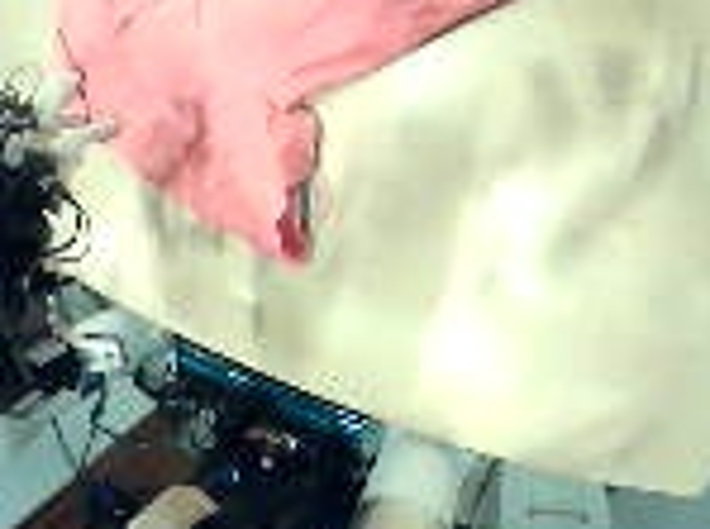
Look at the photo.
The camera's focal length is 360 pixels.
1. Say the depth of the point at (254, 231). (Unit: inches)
12.6in
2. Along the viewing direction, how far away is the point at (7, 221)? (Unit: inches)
5.7in
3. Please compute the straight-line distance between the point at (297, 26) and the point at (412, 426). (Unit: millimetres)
390mm
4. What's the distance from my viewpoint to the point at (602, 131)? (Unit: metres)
0.212m
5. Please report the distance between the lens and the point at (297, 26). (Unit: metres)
0.247m
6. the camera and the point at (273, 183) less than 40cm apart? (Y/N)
Y
